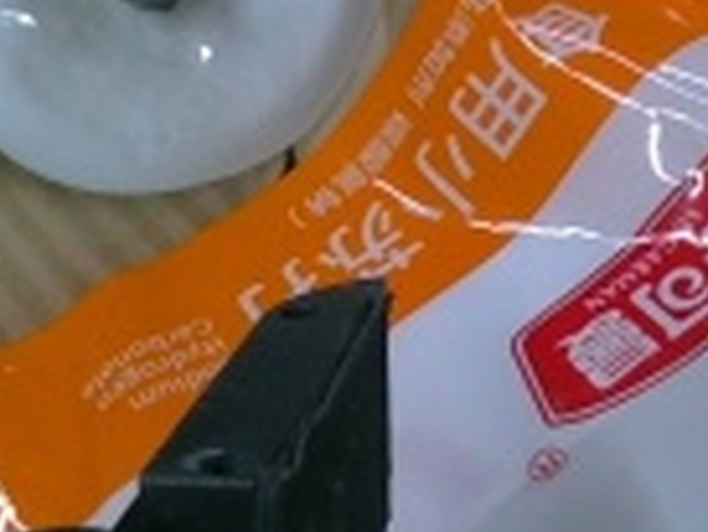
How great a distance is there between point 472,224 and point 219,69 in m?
0.056

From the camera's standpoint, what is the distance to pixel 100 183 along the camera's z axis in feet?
0.655

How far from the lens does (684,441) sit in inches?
5.47

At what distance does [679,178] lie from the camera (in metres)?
0.151

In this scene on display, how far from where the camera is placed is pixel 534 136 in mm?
163

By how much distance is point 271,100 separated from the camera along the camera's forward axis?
190mm

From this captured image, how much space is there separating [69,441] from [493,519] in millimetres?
72

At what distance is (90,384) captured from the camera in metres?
0.187

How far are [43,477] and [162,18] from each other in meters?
0.078

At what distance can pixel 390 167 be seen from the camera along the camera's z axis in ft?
0.575

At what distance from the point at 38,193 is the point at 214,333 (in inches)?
1.91

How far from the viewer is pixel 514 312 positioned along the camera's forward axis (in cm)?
15.5

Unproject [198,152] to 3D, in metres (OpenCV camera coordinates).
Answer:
(-0.024, -0.019, 0.194)

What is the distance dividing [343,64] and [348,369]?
0.354ft

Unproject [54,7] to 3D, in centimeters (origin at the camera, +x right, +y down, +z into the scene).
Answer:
(-5.1, -4.5, 21.0)

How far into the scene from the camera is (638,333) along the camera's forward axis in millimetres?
146

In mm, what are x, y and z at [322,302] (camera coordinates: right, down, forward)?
(-2, 3, 97)
